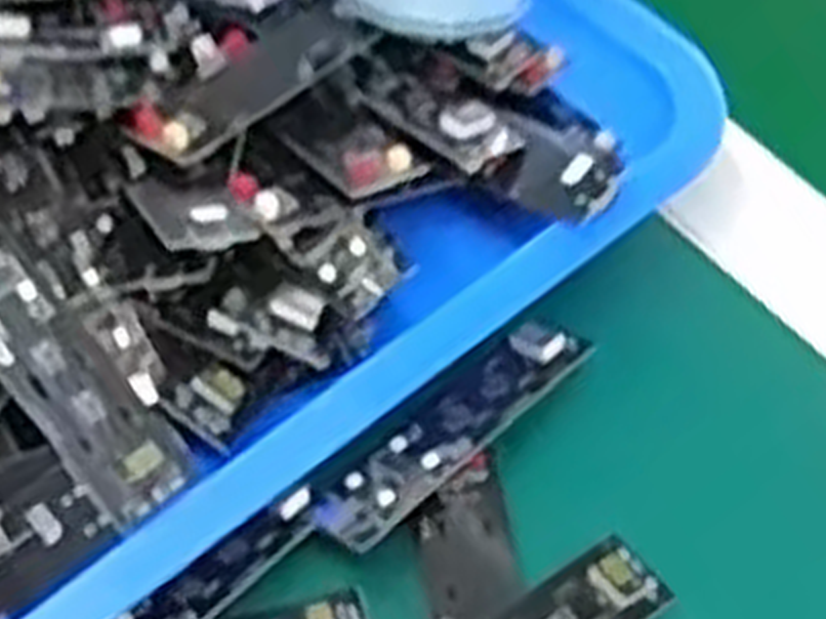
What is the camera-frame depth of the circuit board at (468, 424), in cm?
41.1
